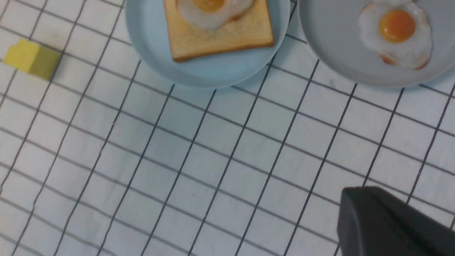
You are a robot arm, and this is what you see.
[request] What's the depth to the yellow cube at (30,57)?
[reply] around 36.7 cm
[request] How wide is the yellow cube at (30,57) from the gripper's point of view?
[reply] around 3.5 cm
